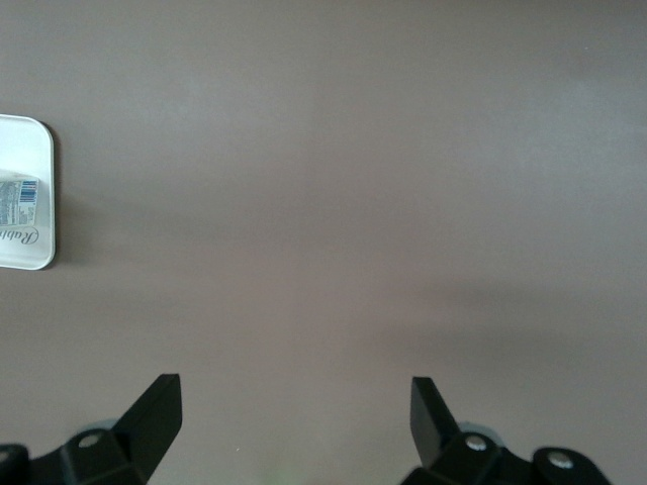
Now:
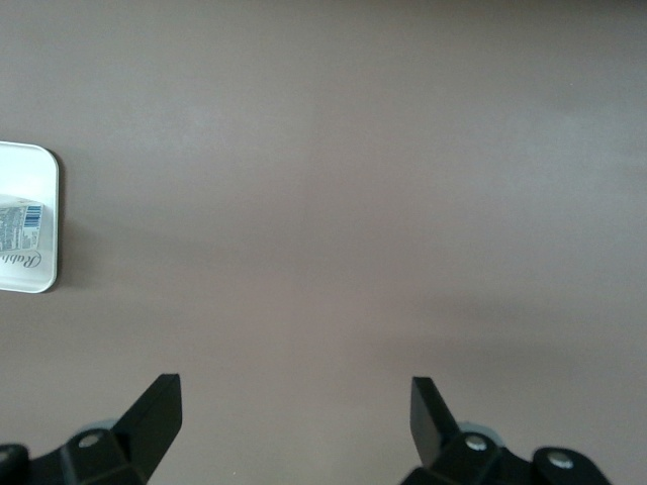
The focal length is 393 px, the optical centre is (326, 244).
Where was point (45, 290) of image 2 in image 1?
[44, 267]
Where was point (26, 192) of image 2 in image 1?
[21, 166]
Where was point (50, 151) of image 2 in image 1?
[43, 123]
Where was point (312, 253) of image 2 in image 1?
[315, 227]
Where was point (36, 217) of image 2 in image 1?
[32, 192]
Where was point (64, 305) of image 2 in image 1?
[63, 282]
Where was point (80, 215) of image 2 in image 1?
[77, 190]
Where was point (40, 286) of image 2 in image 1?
[39, 263]
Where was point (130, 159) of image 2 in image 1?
[127, 131]
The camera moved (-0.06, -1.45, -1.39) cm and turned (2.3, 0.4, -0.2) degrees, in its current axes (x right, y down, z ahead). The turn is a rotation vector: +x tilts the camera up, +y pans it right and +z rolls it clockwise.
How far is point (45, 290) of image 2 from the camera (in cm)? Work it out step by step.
Same point in image 1: (44, 267)
Lens distortion: small
Corrected for the turn = (44, 267) rotated by (-2.3, -0.4, 0.2) degrees = (39, 282)
Parallax in y = 282 - 290 = -8 px, too small to triangulate
Estimated depth ≈ 59.5 cm
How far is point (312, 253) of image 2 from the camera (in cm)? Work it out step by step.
Same point in image 1: (315, 227)
Lens distortion: small
Corrected for the turn = (315, 227) rotated by (-2.3, -0.4, 0.2) degrees = (312, 243)
Parallax in y = 243 - 253 = -10 px
Pixels from centre = 243 - 244 = -1 px
Depth = (focal length · move down - pixels from centre · move ahead) / parallax = (393 · (-1.45) - (-1) · (-1.39)) / (-10) = (-569.85 - 1.39) / (-10) = -571.24 / (-10) = 57.1 cm
